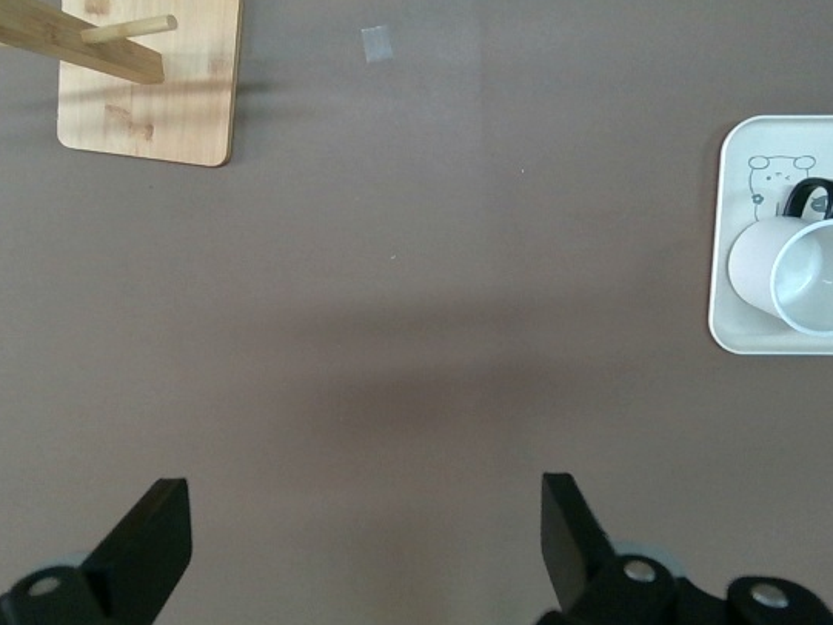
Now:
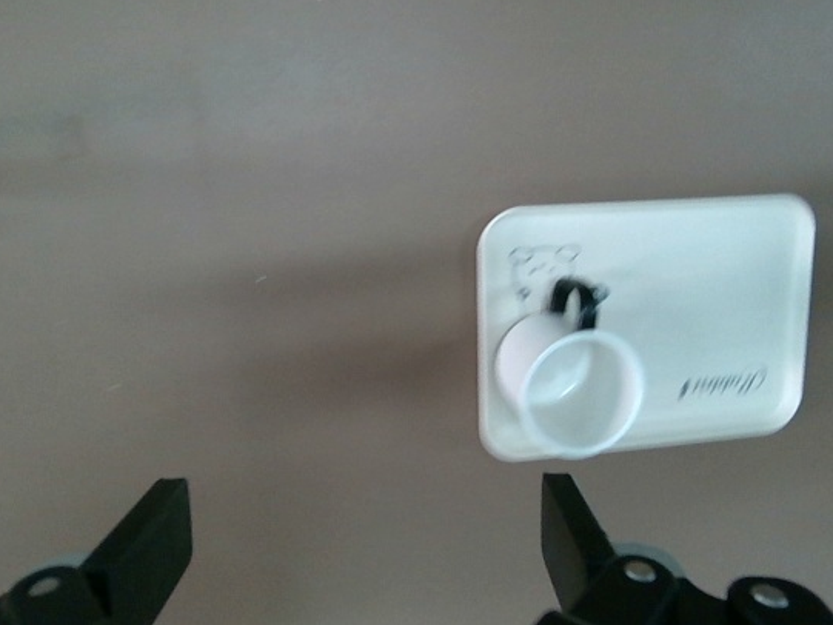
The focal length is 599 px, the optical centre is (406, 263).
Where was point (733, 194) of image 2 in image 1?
out of view
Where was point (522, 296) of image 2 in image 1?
[757, 201]
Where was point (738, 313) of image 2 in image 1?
out of view
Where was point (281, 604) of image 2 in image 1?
[512, 466]
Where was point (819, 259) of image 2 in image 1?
out of view
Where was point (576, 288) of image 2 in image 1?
[821, 186]
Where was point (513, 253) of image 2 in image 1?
[751, 160]
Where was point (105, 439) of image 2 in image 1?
[381, 303]
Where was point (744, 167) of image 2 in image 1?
out of view
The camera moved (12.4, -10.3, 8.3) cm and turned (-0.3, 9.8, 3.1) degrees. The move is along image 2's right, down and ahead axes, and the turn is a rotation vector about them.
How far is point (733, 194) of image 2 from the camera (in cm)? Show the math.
Same point in image 1: out of view, so can't triangulate
Depth ≈ 52.0 cm
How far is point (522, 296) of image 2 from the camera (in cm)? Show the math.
Same point in image 1: (757, 201)
Lens distortion: small
Corrected for the turn = (757, 201) rotated by (0.3, -9.8, -3.1) degrees = (627, 188)
Disparity in y = 188 − 296 = -108 px
Pixels from centre = 188 − 263 = -75 px
Depth = (focal length × move down − pixels from centre × move ahead) ÷ disparity = (599 × (-10.3) − (-75) × 8.3) ÷ (-108) = (-6169.7 − (-622.5)) ÷ (-108) = -5547.2 ÷ (-108) = 51.4 cm
